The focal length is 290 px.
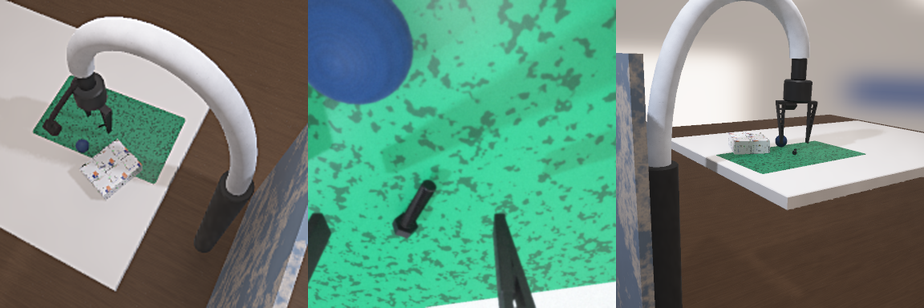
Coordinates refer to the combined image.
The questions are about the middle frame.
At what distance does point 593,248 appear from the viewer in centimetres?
18.0

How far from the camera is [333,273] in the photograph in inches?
8.17

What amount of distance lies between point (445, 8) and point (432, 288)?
190mm

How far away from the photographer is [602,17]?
0.10 meters

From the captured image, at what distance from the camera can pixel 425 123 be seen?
130 millimetres

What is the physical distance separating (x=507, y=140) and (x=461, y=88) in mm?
33

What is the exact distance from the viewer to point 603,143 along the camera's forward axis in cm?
13.3

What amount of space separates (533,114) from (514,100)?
0.01 metres

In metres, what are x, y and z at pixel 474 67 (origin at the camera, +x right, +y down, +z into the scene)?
(0.005, -0.034, 0.114)

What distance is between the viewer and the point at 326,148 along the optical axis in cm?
14.1

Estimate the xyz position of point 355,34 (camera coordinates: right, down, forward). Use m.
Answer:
(-0.028, -0.031, 0.076)

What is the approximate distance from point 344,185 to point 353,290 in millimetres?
111

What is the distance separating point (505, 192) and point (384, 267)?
108 millimetres

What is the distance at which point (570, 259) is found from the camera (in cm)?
18.8

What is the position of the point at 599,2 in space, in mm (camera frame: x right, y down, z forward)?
(48, -53, 99)

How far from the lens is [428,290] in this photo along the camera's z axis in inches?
8.55

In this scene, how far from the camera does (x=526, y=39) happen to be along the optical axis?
0.11 metres

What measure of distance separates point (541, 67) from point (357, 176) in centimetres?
10.4
